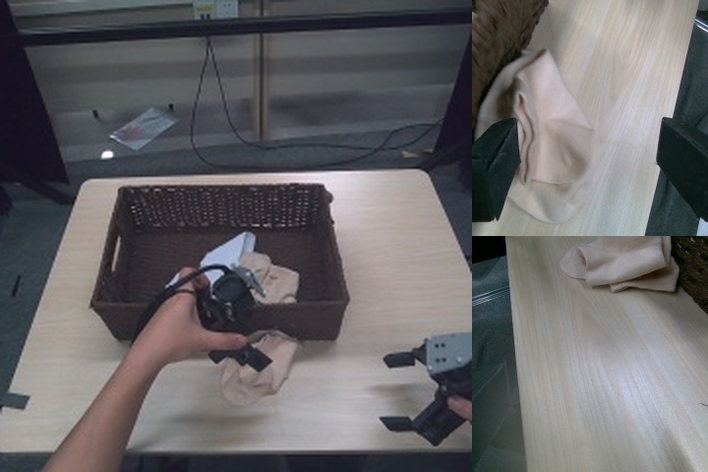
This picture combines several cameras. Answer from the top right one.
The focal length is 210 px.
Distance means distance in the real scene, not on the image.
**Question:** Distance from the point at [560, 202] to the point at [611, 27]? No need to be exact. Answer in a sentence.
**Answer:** The real-world distance between the point at [611, 27] and the point at [560, 202] is approximately 182 mm.

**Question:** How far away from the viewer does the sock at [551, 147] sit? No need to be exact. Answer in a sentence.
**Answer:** From the viewpoint of this photo, the sock at [551, 147] is 183 mm away.

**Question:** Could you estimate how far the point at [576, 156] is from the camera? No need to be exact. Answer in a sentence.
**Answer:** The depth of the point at [576, 156] is 191 mm.

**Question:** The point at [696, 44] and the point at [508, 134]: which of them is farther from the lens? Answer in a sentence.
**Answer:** Of the two, the point at [696, 44] and the point at [508, 134], the farther is the point at [696, 44].

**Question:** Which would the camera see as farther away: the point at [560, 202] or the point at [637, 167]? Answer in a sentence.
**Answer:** Ranking the point at [560, 202] and the point at [637, 167] by depth, the farther comes out as the point at [637, 167].

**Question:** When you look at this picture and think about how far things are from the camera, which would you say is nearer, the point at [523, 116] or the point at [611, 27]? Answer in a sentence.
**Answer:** Of the point at [523, 116] and the point at [611, 27], the one in front from the camera's view is the point at [523, 116].

